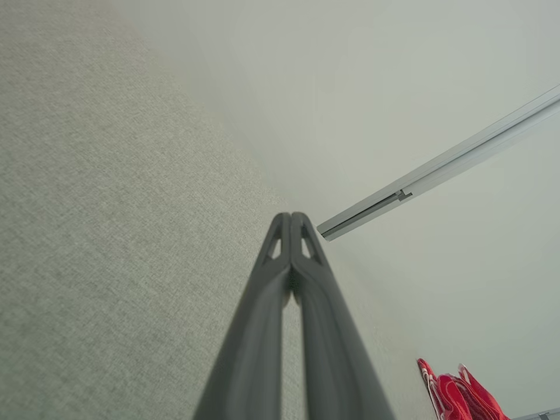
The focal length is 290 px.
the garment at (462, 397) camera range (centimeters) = 47.0
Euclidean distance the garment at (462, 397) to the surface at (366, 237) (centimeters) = 41.4
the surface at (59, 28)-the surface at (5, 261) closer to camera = surface at (5, 261)
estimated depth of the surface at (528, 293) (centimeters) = 77.4
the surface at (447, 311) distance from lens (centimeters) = 86.2
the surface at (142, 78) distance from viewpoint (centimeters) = 32.0
